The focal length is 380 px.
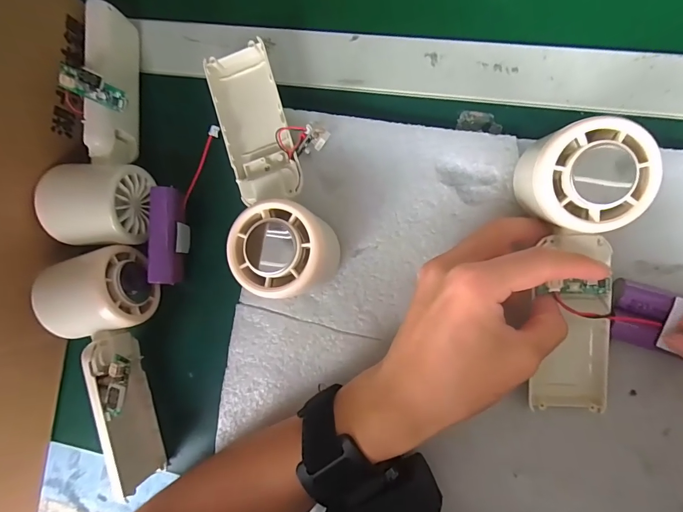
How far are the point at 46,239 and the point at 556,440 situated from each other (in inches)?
14.02

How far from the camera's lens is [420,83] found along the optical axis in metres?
0.264

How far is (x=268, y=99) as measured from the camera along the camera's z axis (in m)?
0.248

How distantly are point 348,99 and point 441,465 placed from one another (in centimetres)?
25.5

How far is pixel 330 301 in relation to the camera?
0.263m

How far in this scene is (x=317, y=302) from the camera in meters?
0.265

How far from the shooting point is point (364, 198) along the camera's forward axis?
262 mm

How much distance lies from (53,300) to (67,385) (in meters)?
0.107

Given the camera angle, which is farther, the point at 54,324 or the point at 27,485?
the point at 27,485

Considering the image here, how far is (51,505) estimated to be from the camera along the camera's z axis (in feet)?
3.660

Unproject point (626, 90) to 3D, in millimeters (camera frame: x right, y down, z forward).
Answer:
(185, -107, 242)

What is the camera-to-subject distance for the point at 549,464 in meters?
0.233

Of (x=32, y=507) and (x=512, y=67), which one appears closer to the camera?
(x=512, y=67)

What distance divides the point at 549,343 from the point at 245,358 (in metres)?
0.193

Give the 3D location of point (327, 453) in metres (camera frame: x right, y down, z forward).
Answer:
(-0.007, 0.103, 0.200)

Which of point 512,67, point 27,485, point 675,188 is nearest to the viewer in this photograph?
point 675,188

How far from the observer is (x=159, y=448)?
0.962ft

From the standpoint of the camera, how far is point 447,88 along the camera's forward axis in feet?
0.859

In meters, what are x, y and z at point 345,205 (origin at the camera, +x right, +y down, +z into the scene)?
(0.003, -0.035, 0.265)

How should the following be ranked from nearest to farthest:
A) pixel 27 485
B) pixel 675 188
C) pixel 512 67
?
1. pixel 675 188
2. pixel 512 67
3. pixel 27 485

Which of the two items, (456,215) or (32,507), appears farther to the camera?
(32,507)

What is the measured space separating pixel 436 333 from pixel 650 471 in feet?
0.558

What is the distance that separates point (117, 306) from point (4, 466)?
149 millimetres
